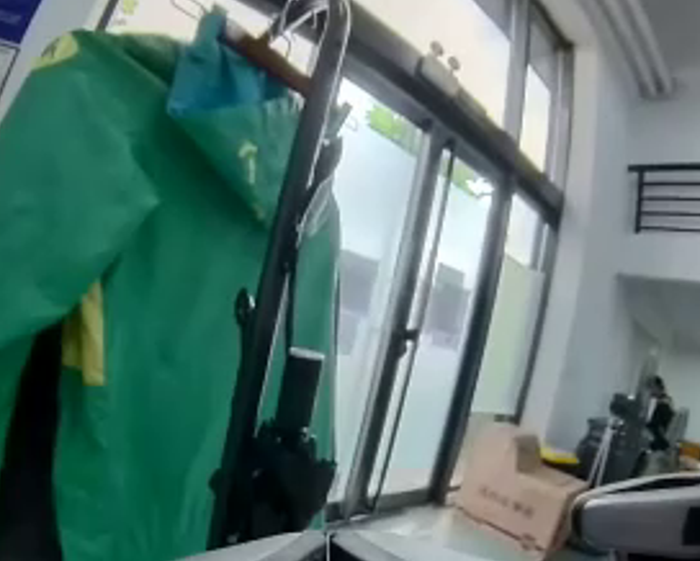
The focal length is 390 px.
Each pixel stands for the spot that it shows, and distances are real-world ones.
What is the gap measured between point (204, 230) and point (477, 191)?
256.4 centimetres

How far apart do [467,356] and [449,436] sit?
578mm

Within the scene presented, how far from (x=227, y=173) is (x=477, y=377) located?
260.2cm

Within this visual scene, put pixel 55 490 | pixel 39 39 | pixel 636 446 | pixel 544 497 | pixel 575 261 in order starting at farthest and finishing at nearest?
1. pixel 575 261
2. pixel 636 446
3. pixel 544 497
4. pixel 39 39
5. pixel 55 490

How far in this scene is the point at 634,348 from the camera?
4.094 meters

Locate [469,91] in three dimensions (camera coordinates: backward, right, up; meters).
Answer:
(-2.586, 0.826, 1.316)

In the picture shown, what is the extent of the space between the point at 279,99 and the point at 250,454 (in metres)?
0.411

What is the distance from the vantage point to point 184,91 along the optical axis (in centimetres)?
37.4

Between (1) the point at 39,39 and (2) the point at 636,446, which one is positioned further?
(2) the point at 636,446

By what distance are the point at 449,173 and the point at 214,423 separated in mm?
2317

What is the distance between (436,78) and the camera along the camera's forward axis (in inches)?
87.66

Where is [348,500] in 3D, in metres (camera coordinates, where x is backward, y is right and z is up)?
(-2.015, 0.008, -1.265)

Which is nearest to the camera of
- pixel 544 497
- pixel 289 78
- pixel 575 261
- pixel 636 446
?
pixel 289 78

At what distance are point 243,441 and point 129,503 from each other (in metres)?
0.152

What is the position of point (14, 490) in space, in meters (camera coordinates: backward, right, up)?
(-0.264, -0.328, -0.195)

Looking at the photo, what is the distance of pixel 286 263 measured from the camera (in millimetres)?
338

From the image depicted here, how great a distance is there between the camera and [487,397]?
9.391 feet

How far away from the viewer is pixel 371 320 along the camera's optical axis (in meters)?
2.123

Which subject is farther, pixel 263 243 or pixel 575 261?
pixel 575 261

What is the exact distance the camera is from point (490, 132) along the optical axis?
2633 mm

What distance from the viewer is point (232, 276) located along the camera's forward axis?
445 millimetres

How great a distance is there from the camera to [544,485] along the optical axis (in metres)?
2.074
